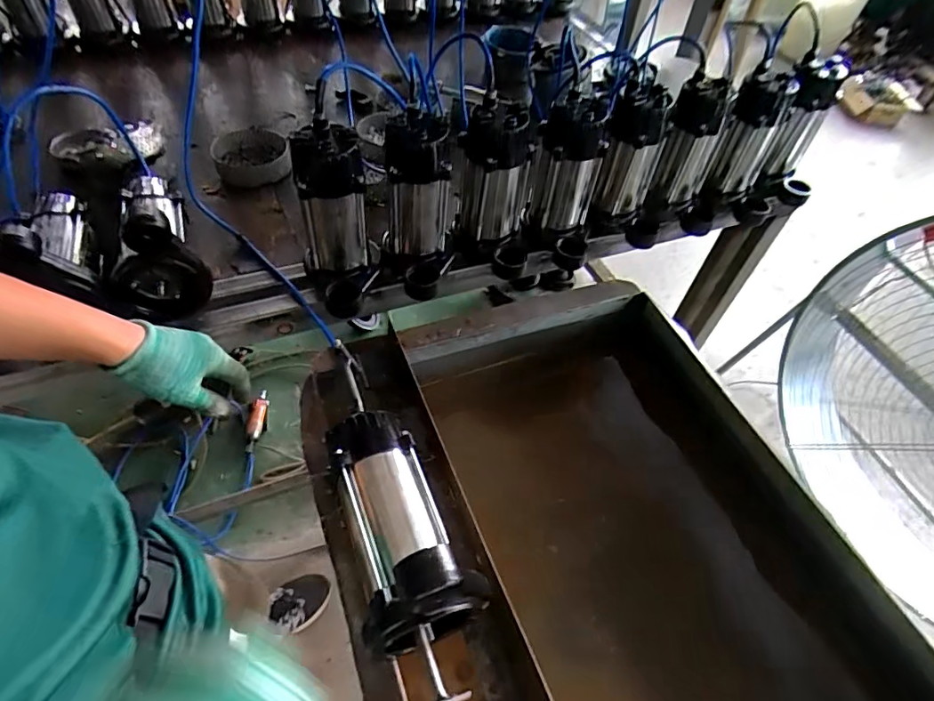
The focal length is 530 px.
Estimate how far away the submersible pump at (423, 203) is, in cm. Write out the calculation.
Edges: (419, 108), (419, 300)
Actual span ≈ 28.3 cm
Apparent span = 300 - 108 = 192 px
Depth = focal length * actual span / apparent span = 530 * 28.3 / 192 = 78.1 cm
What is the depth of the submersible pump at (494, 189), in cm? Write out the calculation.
Edges: (496, 99), (492, 261)
Actual span ≈ 25.5 cm
Apparent span = sqrt((496 - 492)^2 + (261 - 99)^2) = 162 px
Depth = focal length * actual span / apparent span = 530 * 25.5 / 162 = 83.4 cm
